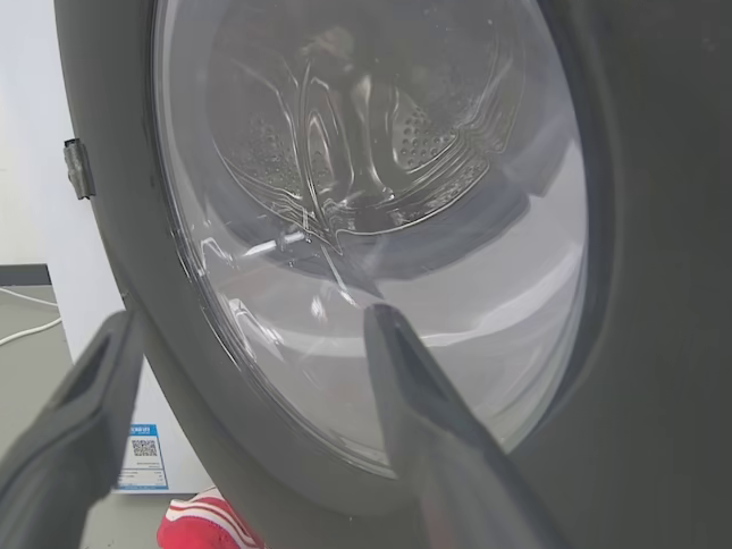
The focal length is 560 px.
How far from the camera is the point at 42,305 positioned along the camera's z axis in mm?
1057

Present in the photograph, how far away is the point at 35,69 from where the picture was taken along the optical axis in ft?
1.302

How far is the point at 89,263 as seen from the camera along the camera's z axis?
0.482 metres

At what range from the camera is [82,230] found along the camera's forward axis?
1.527 feet

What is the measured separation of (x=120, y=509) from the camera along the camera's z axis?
652mm
